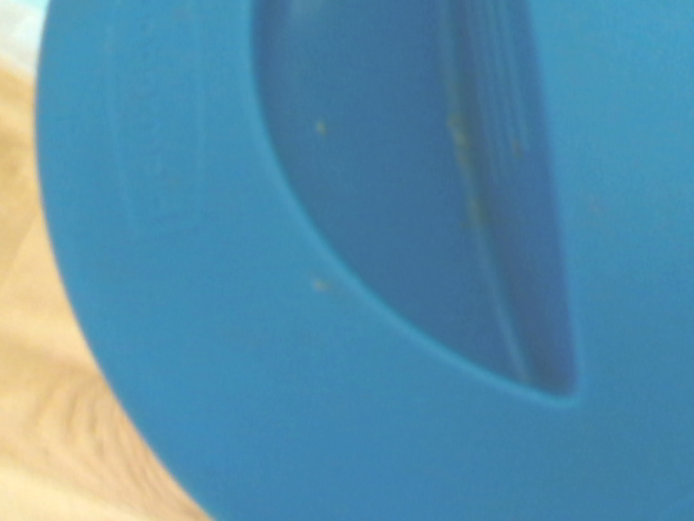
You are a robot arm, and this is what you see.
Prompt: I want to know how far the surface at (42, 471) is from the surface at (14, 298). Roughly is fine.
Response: Looks like 8 centimeters.

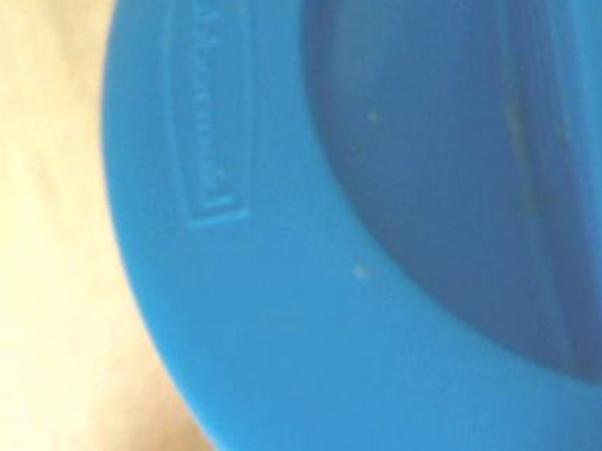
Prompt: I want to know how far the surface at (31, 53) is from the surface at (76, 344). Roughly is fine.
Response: Looks like 13 centimeters.

